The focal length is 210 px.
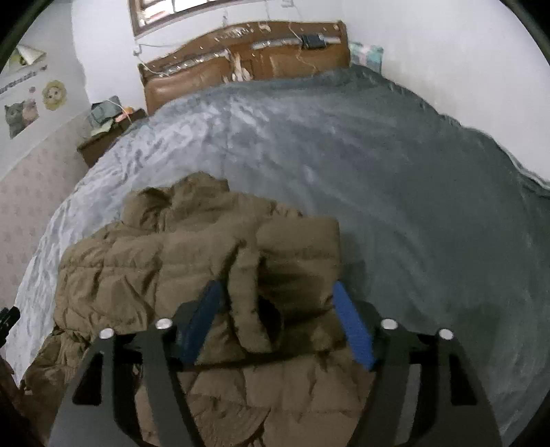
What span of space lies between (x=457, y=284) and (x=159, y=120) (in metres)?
1.537

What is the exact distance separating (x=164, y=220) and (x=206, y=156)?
33.1 cm

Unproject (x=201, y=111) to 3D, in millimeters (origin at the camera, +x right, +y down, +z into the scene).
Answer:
(-426, -650, 1015)

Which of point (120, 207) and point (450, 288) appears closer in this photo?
point (450, 288)

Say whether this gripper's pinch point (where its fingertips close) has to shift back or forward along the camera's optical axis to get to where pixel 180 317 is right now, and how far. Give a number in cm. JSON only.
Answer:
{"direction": "back", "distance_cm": 5.2}

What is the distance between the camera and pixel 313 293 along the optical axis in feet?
0.673

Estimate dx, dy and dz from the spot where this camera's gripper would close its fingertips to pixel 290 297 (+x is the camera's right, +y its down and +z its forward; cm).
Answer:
(1.2, 3.1, 7.2)

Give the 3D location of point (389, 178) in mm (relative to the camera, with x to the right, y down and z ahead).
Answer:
(233, -104, 398)

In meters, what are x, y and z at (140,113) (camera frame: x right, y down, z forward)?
(-1.285, -1.067, 1.492)

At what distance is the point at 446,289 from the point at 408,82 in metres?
1.273

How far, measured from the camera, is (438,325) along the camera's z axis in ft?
0.616

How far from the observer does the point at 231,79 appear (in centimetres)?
140.1

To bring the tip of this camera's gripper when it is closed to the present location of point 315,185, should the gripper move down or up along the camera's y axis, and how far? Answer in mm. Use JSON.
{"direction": "up", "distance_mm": 122}

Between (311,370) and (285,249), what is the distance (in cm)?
13.3

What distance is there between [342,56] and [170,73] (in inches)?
57.53

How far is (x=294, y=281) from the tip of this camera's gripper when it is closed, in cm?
8.5

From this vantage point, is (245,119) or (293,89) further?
(293,89)

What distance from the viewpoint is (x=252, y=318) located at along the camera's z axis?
0.534 ft

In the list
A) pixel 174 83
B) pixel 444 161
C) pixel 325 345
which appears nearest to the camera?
pixel 325 345

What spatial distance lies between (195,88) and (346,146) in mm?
1534

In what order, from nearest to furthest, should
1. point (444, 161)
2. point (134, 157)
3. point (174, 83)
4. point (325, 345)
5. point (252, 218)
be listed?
point (325, 345), point (252, 218), point (444, 161), point (134, 157), point (174, 83)

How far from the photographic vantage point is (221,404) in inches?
5.89

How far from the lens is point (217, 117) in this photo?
87.5 cm

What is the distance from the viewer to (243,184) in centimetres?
44.9

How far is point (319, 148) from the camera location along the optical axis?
0.520 meters

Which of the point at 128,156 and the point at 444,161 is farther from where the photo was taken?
the point at 128,156

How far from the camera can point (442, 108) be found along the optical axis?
71.7cm
